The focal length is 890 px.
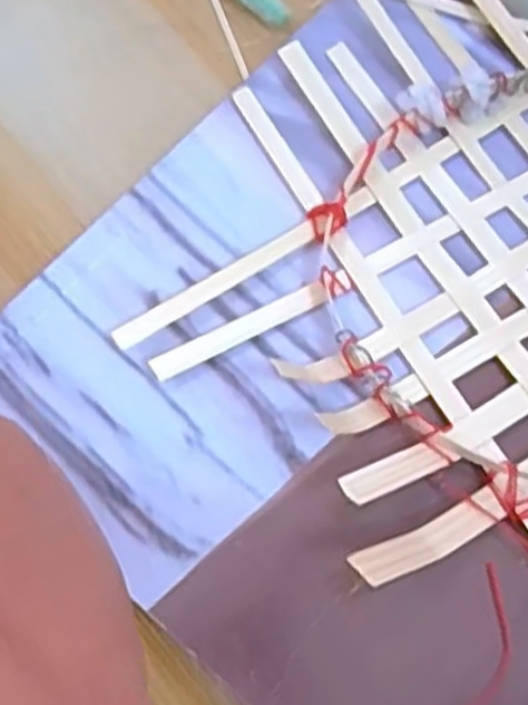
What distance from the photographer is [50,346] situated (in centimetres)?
20.1

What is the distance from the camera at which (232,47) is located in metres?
0.233

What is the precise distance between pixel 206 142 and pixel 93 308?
4.8 cm

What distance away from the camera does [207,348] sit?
0.646 ft

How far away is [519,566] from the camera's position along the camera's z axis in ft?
0.611

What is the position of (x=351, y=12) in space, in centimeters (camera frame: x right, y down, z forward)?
(2.2, -8.6, 22.2)

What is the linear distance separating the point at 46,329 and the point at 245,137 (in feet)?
0.210

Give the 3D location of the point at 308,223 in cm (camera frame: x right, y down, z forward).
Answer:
(1.0, -3.0, 20.5)

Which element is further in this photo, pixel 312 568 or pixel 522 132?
pixel 522 132

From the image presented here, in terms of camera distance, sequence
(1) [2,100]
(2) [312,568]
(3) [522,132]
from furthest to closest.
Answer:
1. (1) [2,100]
2. (3) [522,132]
3. (2) [312,568]

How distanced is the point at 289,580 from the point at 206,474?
0.029m

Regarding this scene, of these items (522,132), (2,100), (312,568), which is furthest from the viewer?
(2,100)

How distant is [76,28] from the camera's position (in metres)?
0.237

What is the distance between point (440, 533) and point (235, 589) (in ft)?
0.144

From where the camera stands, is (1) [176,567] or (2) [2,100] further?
(2) [2,100]

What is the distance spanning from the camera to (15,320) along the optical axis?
7.97 inches

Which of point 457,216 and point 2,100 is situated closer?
point 457,216

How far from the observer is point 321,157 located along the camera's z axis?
214mm

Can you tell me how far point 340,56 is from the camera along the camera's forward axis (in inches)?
8.67

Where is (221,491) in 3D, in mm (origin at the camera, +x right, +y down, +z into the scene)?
(-9, 30, 193)

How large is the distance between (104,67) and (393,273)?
0.094 metres

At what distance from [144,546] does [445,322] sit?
82 mm

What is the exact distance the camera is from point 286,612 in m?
0.185
